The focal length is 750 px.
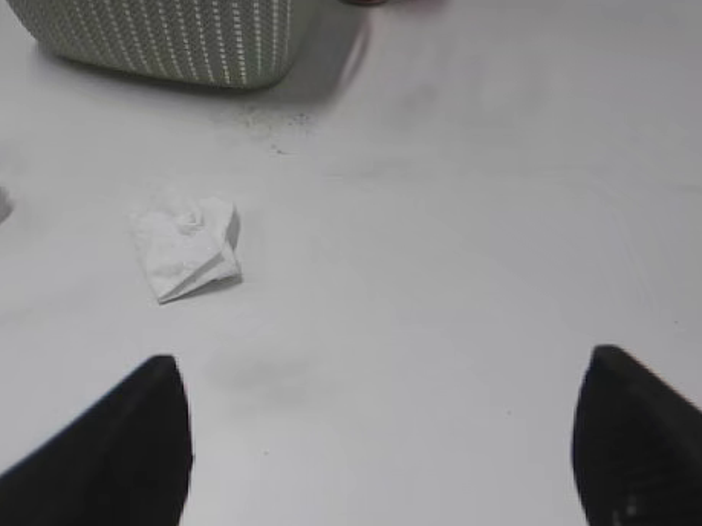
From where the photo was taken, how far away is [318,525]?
1.029 ft

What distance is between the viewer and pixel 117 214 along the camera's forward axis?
421 mm

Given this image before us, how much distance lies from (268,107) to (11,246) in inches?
6.51

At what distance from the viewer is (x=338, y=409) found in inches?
13.55

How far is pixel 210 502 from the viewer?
1.056 feet

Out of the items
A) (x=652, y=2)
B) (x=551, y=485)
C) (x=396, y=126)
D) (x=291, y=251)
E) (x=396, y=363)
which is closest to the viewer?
(x=551, y=485)

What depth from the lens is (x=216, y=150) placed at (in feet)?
1.468

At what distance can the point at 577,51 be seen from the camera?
1.600ft

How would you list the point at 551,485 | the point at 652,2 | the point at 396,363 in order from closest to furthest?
the point at 551,485
the point at 396,363
the point at 652,2

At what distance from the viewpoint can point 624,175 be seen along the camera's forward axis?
1.381ft

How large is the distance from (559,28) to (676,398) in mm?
451

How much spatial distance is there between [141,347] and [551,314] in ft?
0.657

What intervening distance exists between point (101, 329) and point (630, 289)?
26.4 cm

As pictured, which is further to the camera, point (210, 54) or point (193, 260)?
point (210, 54)

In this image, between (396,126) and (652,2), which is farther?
(652,2)

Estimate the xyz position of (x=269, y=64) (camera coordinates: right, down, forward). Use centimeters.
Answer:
(-4.8, -11.9, 45.3)

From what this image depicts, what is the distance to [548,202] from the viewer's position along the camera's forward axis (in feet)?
1.352

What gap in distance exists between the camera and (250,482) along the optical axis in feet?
1.069

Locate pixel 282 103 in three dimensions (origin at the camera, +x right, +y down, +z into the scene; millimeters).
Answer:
(-43, -100, 471)

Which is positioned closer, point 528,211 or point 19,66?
point 528,211

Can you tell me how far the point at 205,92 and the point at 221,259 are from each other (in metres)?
0.135

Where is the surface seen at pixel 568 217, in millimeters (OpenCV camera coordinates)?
(119, -25, 405)

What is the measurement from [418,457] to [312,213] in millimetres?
151
